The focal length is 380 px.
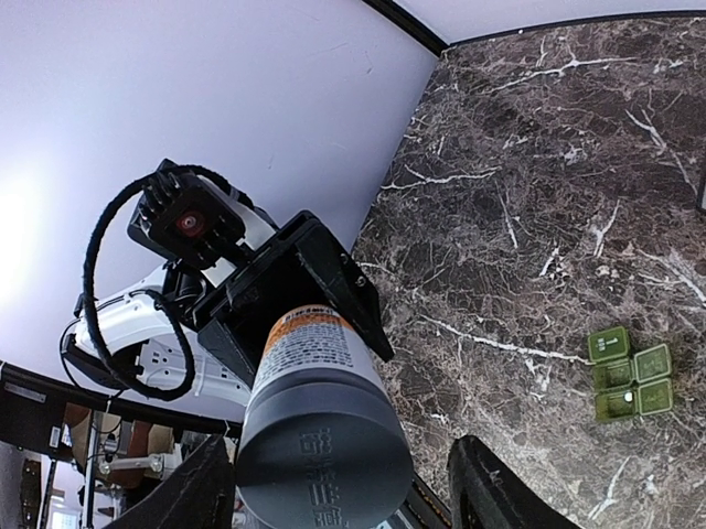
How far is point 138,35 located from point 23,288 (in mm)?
513

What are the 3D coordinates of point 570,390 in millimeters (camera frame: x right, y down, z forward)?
(233, 128, 323)

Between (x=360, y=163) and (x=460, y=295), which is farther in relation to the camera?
(x=360, y=163)

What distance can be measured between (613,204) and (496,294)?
18.2cm

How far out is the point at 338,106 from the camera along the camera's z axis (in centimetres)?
71.8

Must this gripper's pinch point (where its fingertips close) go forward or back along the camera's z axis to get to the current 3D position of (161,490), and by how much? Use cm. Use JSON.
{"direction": "back", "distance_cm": 3.0}

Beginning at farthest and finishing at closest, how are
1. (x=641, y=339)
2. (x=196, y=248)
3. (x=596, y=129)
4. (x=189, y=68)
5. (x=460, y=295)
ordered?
(x=189, y=68) → (x=460, y=295) → (x=596, y=129) → (x=641, y=339) → (x=196, y=248)

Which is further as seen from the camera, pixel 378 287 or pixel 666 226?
pixel 378 287

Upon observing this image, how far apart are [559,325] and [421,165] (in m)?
0.396

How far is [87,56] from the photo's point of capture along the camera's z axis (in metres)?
0.489

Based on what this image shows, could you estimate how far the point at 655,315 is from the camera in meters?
0.271

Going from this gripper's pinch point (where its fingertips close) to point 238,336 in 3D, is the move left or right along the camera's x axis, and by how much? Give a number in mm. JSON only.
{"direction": "left", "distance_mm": 58}

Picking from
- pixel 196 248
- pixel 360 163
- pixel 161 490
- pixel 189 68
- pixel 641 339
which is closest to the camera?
pixel 161 490

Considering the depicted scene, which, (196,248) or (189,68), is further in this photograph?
(189,68)

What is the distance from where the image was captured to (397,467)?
0.093 metres

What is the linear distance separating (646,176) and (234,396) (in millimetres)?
610

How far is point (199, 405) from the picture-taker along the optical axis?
774 mm

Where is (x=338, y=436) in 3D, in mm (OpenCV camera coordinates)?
(-1, 44, 90)

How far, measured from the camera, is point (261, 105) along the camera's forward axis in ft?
2.152

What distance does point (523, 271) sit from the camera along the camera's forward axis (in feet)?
1.383

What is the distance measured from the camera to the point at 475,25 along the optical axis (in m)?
0.611

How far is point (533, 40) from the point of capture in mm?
499

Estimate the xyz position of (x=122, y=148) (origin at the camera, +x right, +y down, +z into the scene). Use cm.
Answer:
(-38.8, -20.7, 57.0)

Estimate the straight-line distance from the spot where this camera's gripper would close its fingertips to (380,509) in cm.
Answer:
2.2

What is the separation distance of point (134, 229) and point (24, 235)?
509 millimetres

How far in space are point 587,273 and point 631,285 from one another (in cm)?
5.4

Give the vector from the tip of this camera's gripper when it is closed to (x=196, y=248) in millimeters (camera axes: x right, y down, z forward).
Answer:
(-73, -60, 84)
